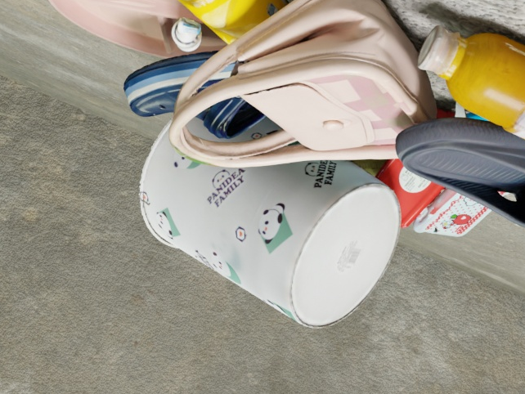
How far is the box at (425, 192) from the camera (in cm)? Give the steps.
Edges: (456, 103), (456, 236)
Real size across the line of sight ≈ 16.2 cm
Size in pixels = 236 - 103 = 133 px
Focal length ≈ 750 px
Depth = focal length * real size / size in pixels = 750 * 16.2 / 133 = 91.4 cm
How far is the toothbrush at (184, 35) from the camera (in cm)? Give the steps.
Edges: (186, 17), (186, 53)
Real size across the line of sight ≈ 3.2 cm
Size in pixels = 53 - 17 = 36 px
Depth = focal length * real size / size in pixels = 750 * 3.2 / 36 = 66.7 cm
